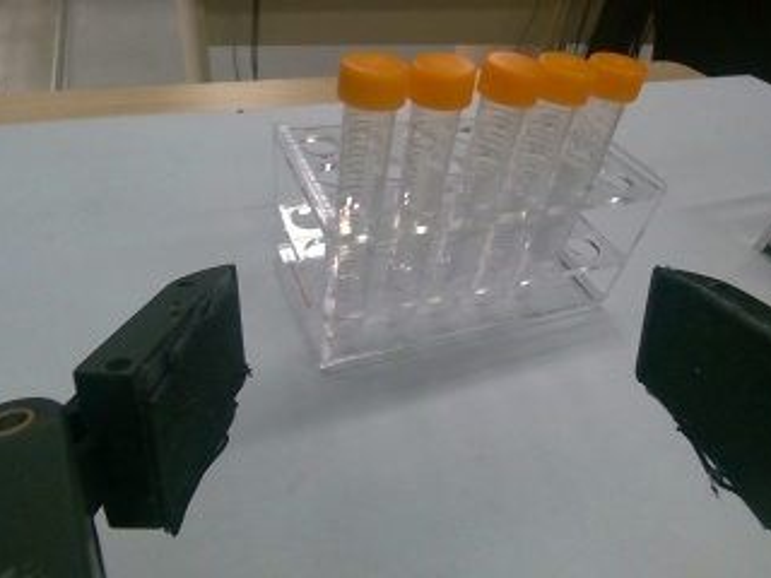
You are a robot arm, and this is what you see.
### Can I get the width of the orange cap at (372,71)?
0.8 in.

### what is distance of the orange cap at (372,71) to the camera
5.9 in.

